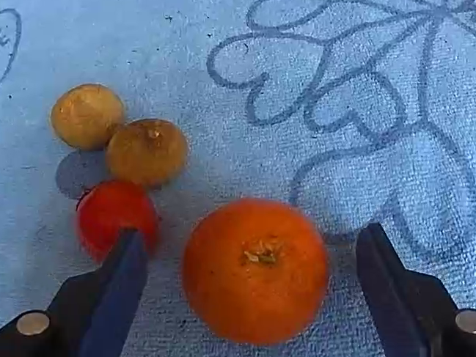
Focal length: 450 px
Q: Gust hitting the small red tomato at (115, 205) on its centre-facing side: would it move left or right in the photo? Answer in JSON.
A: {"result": "left"}
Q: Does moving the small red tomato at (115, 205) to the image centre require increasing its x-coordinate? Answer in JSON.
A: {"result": "yes"}
